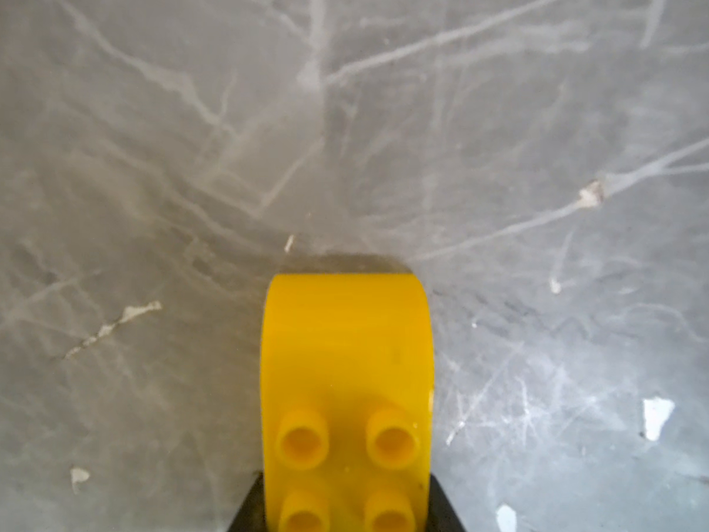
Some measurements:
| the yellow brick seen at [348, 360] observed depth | 7.2 cm. |
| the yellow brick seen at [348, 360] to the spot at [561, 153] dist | 6.0 cm. |
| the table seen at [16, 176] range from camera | 7.9 cm. |
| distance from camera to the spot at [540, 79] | 8.2 cm. |
